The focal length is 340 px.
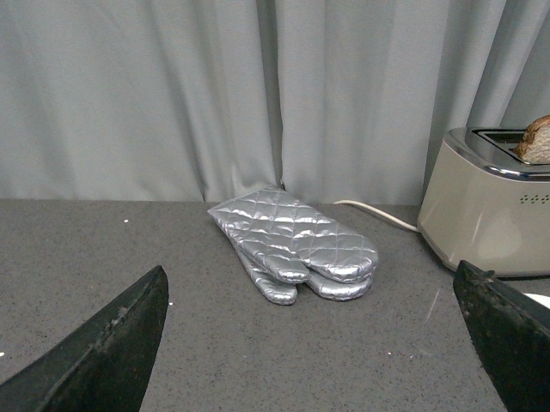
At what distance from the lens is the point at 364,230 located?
1.975 feet

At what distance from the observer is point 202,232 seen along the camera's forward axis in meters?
0.588

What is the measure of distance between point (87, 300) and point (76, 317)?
0.090ft

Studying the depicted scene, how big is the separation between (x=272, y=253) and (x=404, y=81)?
0.336 metres

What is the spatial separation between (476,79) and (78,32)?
605 mm

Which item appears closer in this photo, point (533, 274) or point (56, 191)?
point (533, 274)

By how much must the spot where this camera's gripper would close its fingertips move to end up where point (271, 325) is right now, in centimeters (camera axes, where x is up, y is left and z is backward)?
(-12.4, 1.5, -32.4)

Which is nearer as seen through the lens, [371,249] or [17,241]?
[371,249]

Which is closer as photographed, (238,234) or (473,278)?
(473,278)

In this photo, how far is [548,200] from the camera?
413 millimetres

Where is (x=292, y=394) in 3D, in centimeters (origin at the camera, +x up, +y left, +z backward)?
(-18.9, -1.8, -35.1)

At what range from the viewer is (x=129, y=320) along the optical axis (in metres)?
0.075

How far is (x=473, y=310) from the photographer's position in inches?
3.52

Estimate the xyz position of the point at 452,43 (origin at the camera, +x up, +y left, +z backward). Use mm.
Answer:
(255, -270, -516)

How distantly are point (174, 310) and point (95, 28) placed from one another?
0.424m

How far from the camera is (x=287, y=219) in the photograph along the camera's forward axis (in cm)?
56.4

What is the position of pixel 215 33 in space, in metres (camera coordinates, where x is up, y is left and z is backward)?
(0.265, 0.089, -0.507)

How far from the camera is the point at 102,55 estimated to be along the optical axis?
52.1cm

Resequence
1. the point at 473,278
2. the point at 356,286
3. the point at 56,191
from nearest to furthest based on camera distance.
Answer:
the point at 473,278 → the point at 356,286 → the point at 56,191

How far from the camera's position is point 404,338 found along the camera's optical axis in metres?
0.412

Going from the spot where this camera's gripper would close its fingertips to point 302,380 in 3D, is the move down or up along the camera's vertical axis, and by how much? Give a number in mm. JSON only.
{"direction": "down", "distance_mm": 163}

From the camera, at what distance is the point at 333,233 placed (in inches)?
20.41

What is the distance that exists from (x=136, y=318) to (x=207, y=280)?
1.396 ft

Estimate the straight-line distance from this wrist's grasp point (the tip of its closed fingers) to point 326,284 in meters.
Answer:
0.370

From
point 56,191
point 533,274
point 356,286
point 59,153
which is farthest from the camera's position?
point 56,191

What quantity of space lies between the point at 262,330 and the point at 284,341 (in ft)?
0.100

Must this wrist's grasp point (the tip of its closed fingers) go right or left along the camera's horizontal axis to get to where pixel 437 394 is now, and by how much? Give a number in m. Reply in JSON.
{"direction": "right", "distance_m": 0.159}
